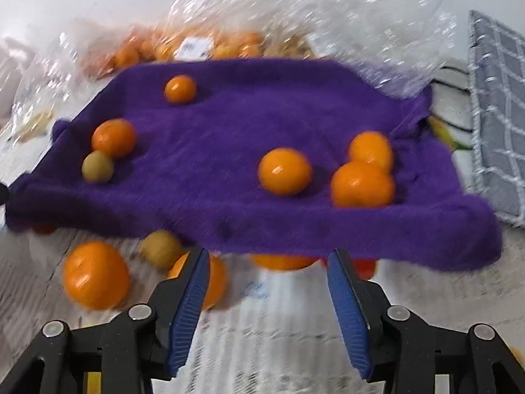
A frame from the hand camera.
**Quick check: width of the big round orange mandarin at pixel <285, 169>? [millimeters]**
Approximately 37 millimetres.

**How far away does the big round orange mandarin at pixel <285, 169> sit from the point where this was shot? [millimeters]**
Close to 199 millimetres.

